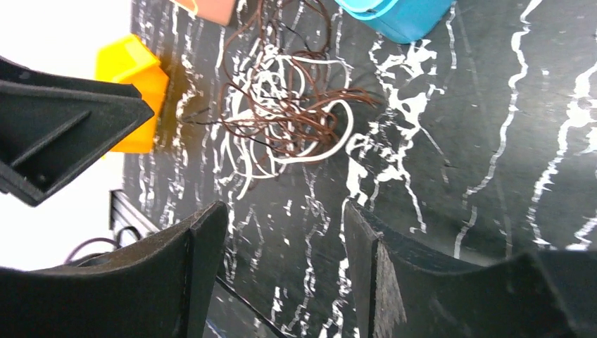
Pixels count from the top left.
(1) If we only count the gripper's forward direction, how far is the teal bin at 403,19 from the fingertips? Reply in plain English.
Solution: The axial distance from the jaws to the teal bin at 403,19 is 10.6 centimeters.
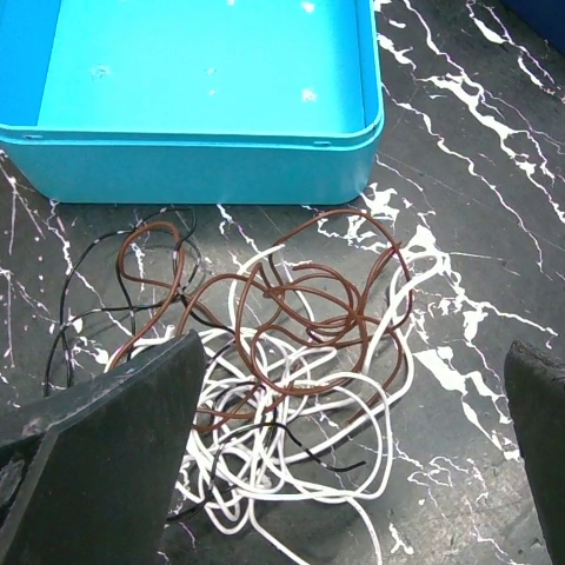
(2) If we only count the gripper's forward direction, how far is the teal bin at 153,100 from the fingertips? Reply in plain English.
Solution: The axial distance from the jaws to the teal bin at 153,100 is 18.8 centimeters.
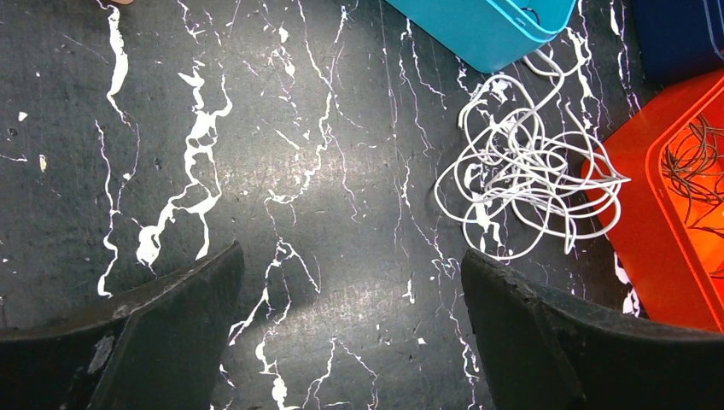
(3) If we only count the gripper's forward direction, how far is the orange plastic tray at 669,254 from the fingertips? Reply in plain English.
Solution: The axial distance from the jaws to the orange plastic tray at 669,254 is 7.1 centimeters.
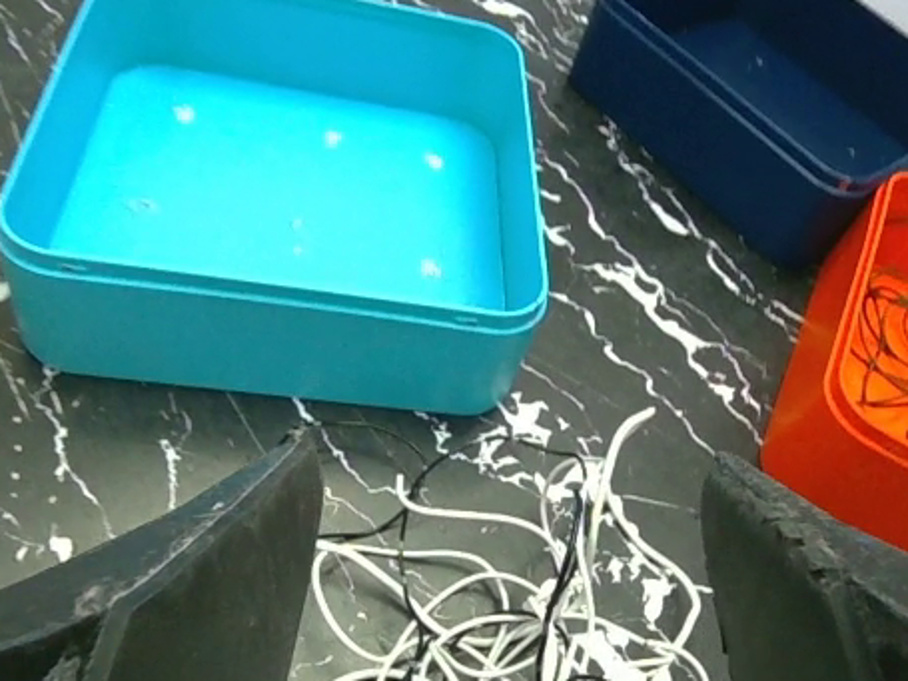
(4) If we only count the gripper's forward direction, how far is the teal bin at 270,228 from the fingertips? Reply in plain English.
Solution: The axial distance from the jaws to the teal bin at 270,228 is 19.9 centimeters.
